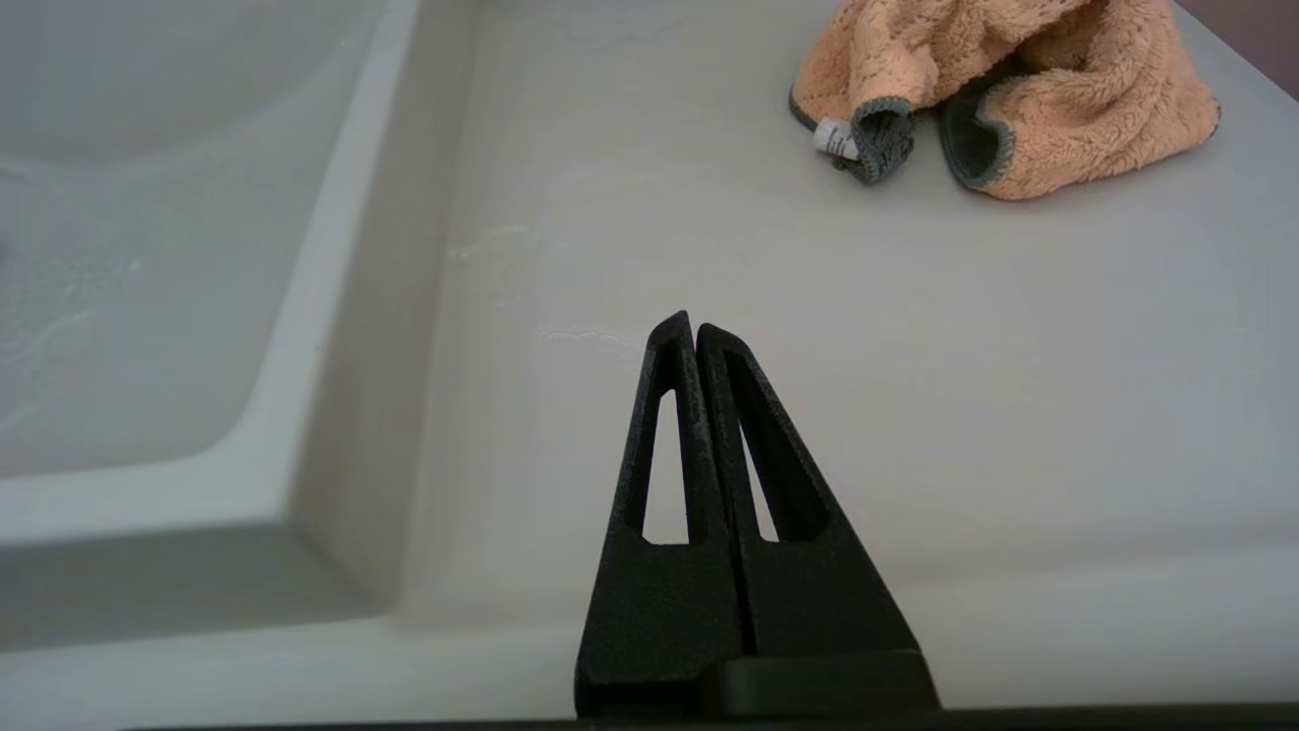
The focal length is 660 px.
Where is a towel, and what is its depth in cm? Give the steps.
Pixel: (1015, 92)
Edge pixels: (791, 100), (1216, 100)
Size in the image = 1216 - 791 = 425 px
Actual size ≈ 16.8 cm
Distance from the camera = focal length · actual size / size in the image = 660 · 16.8 / 425 = 26.1 cm
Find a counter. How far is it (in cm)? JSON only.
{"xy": [760, 253], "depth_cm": 25.5}
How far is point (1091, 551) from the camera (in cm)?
18.3
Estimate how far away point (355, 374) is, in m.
0.19
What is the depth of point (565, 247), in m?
0.26
